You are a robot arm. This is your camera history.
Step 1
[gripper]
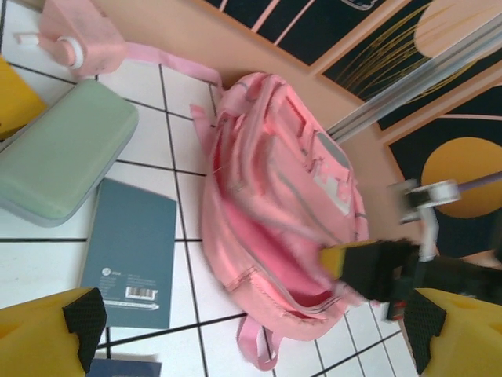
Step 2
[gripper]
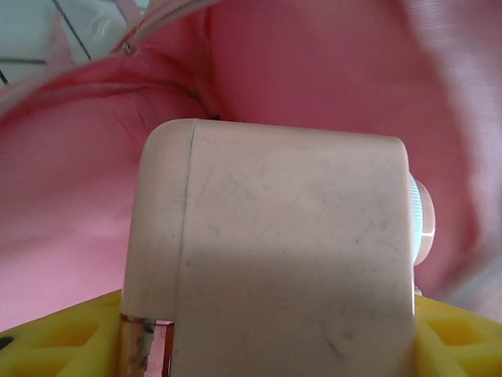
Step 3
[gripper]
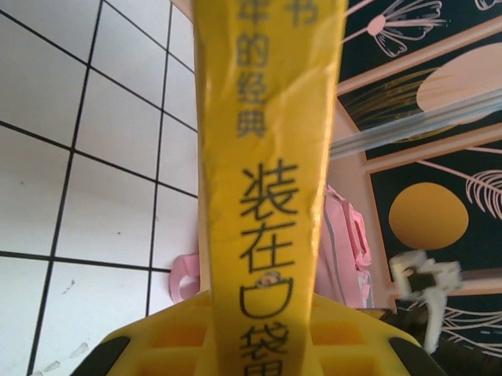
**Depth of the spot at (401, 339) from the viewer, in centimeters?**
I'd estimate 6.3 cm.

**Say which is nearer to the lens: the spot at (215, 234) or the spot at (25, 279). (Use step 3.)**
The spot at (215, 234) is nearer the lens.

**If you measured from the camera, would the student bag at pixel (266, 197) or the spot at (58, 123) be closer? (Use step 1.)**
Going with the spot at (58, 123).

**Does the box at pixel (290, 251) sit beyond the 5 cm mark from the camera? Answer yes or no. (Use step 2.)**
yes

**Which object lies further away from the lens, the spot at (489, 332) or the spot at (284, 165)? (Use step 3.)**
I think the spot at (489, 332).

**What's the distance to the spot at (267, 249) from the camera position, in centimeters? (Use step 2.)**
6.2 cm from the camera.

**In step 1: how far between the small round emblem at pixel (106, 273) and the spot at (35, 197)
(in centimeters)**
Somewhere around 9.3 cm.

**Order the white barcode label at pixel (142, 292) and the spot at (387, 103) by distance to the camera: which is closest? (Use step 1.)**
Should be the white barcode label at pixel (142, 292).

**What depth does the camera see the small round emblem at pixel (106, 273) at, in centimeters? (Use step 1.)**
29.5 cm.

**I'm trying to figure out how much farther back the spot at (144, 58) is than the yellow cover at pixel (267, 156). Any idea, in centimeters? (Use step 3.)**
35.0 cm farther.

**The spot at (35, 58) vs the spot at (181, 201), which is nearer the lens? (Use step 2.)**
Going with the spot at (181, 201).

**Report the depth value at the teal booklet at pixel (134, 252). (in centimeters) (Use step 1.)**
It's roughly 32.3 cm from the lens.

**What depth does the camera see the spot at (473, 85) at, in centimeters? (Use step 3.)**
About 75.5 cm.

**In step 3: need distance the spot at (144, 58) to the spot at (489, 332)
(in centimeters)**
Around 86.0 cm.

